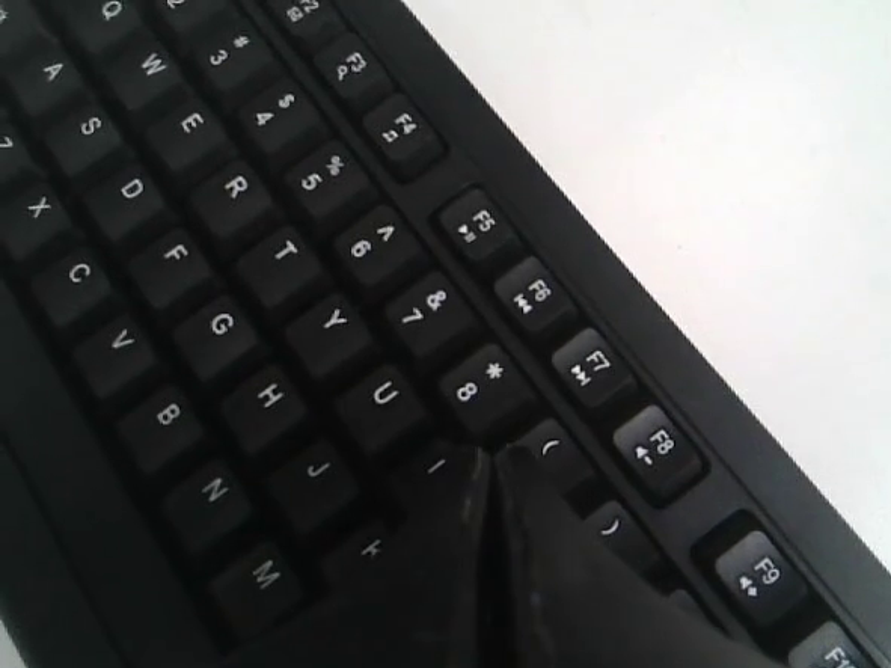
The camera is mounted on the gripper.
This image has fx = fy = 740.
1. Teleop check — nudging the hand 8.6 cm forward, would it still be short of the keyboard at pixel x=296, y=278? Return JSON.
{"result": false}
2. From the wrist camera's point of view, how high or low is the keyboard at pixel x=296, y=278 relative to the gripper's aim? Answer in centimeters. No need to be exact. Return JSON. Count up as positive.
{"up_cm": 3}
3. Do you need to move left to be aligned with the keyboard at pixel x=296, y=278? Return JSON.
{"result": true}
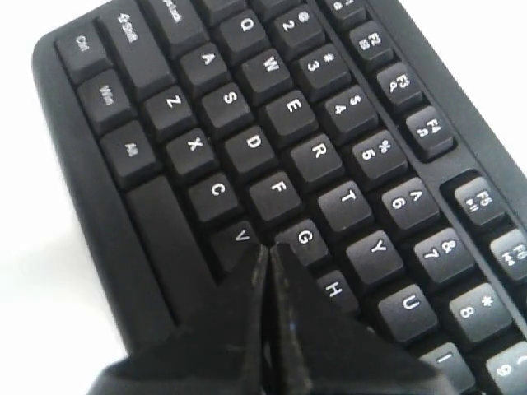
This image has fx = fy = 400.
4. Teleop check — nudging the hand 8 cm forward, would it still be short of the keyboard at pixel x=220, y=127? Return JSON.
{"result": false}
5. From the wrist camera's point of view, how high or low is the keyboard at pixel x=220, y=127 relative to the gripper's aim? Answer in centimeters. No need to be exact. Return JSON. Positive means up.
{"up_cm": 4}
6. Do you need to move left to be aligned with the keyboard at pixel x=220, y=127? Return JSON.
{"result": true}
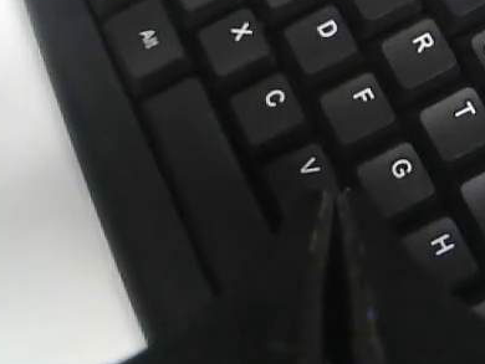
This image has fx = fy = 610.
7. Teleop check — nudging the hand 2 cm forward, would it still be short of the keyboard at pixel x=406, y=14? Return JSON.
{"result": true}
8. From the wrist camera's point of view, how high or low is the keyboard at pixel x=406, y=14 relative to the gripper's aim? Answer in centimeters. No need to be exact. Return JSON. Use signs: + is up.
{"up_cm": 4}
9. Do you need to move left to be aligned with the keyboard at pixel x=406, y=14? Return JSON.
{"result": false}
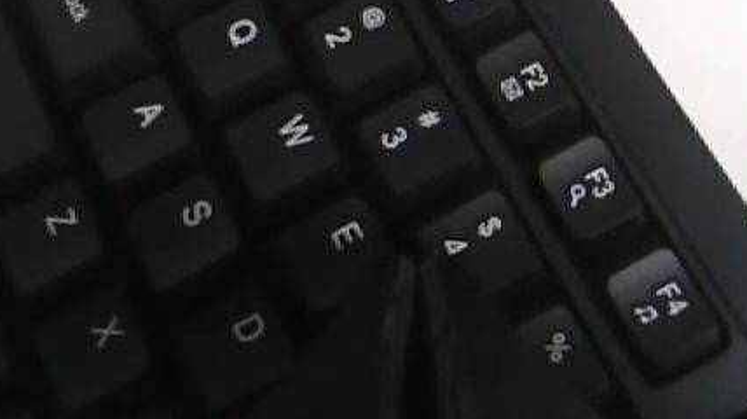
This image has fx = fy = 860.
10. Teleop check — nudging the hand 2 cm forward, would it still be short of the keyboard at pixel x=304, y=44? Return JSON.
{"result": true}
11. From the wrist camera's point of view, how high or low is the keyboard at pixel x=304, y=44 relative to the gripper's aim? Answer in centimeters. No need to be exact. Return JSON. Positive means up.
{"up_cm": 4}
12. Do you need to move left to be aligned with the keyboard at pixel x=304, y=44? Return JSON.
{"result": true}
